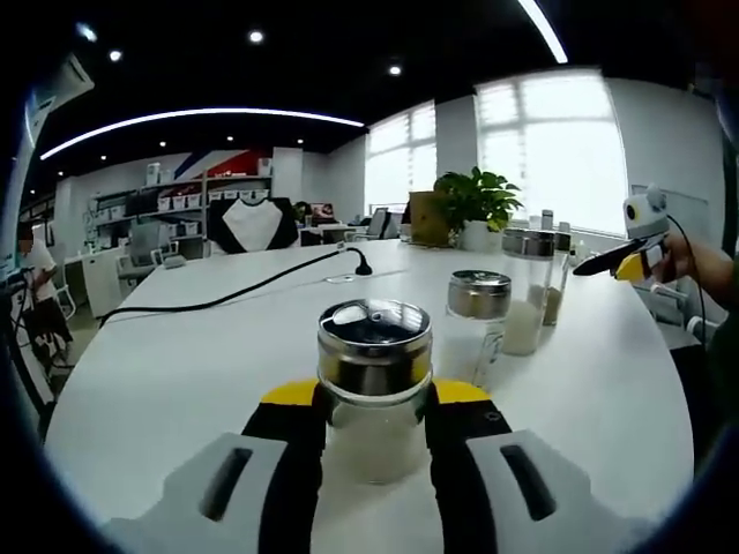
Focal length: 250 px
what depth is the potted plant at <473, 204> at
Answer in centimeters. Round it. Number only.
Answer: 90
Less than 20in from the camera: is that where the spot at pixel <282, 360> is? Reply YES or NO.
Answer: YES
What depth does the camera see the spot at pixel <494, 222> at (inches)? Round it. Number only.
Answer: 35
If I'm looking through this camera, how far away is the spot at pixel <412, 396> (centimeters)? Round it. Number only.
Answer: 8
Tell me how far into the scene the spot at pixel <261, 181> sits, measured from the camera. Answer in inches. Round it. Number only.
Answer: 167
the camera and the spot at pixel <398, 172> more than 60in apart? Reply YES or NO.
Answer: YES
